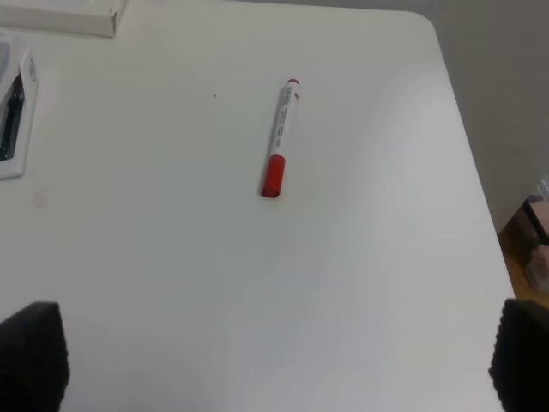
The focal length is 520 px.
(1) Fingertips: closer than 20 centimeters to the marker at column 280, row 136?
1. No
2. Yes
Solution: 1.
